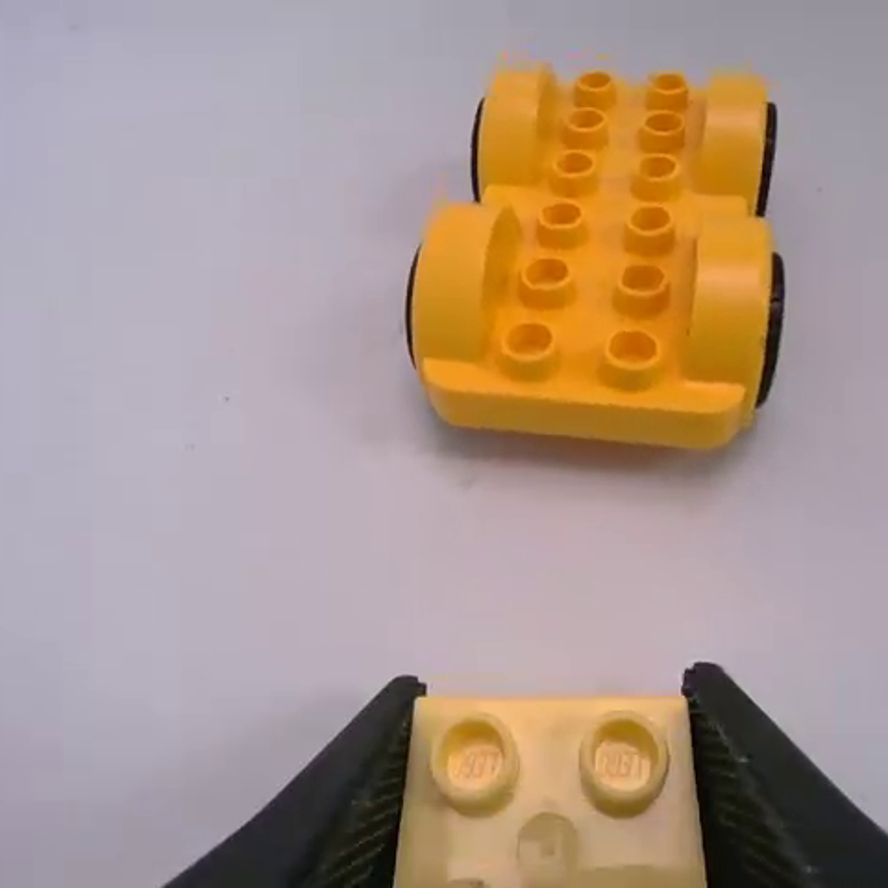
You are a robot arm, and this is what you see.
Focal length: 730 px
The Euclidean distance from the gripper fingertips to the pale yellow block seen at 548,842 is two centimetres.
